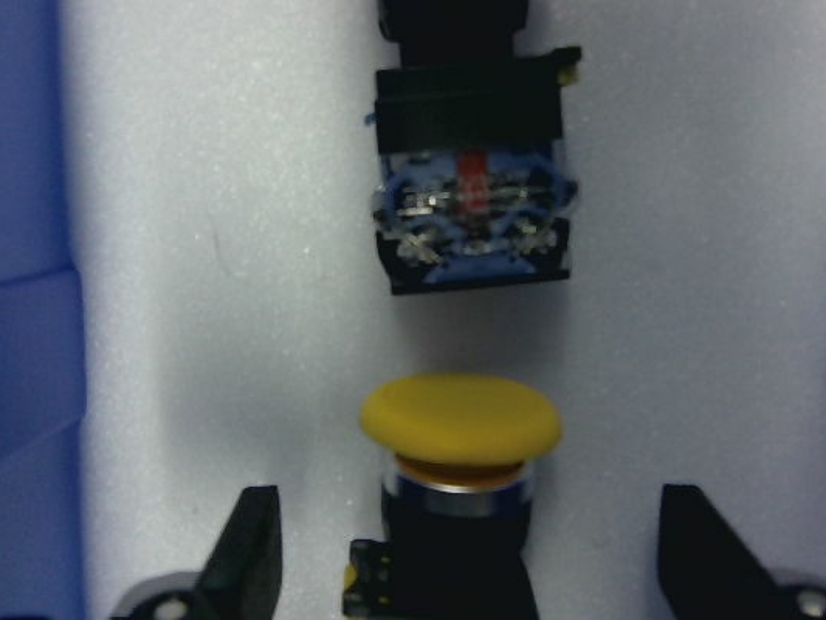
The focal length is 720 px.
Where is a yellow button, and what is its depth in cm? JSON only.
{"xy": [437, 417], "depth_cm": 13.5}
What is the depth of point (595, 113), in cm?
15.4
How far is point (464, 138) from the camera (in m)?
0.123
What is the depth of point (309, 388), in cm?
15.8
